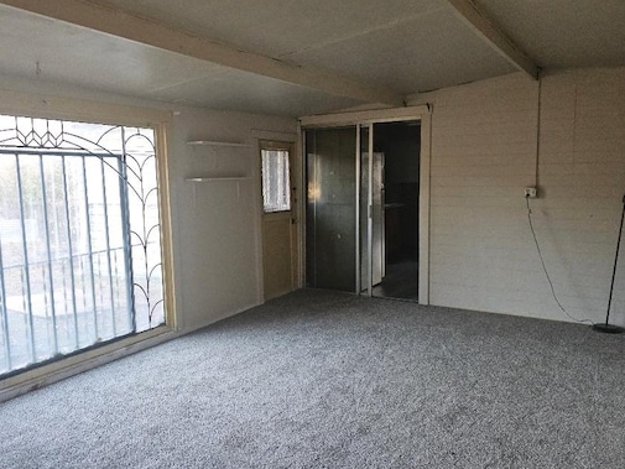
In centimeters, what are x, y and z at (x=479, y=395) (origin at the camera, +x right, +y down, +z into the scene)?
(105, 102, 313)

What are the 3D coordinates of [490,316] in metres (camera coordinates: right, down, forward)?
(1.76, 0.81, 4.89)

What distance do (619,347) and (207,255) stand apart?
3.60 metres

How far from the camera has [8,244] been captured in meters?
3.29

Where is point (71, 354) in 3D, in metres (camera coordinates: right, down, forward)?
(-1.78, 0.88, 3.64)

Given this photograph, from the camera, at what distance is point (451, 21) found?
303 cm

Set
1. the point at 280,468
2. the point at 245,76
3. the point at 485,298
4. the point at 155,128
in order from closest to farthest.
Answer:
the point at 280,468
the point at 245,76
the point at 155,128
the point at 485,298

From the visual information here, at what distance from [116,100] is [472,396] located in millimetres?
3293

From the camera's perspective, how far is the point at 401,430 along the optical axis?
107 inches

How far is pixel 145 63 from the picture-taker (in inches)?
118

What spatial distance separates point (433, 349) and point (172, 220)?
2.45 m

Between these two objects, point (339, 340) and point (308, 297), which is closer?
point (339, 340)

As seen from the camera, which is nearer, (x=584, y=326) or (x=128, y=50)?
(x=128, y=50)

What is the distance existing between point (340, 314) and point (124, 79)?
9.63 feet

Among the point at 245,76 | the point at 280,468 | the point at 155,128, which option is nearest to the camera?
the point at 280,468

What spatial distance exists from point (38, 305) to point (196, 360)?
46.6 inches

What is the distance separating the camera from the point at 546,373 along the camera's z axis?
3.46 m

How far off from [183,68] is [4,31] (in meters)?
1.06

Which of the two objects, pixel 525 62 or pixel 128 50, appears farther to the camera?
pixel 525 62

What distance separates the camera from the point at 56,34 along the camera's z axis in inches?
94.8

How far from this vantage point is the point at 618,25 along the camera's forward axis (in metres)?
3.07

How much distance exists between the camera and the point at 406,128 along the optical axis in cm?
756

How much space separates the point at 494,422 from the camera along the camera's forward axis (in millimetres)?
2789
